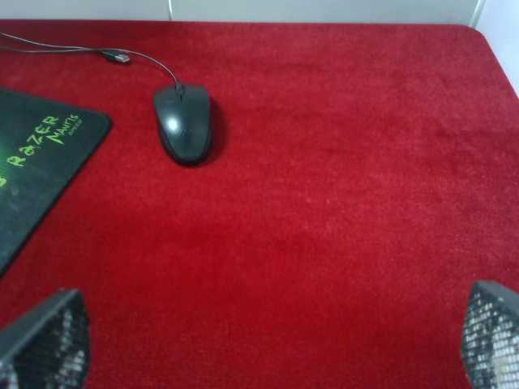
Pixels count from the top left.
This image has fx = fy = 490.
<question>At what distance from the camera does the mouse appear (cm)?</question>
<answer>48.5</answer>
<question>Would you say the mouse is wider than 2.1 cm?</question>
<answer>Yes.</answer>
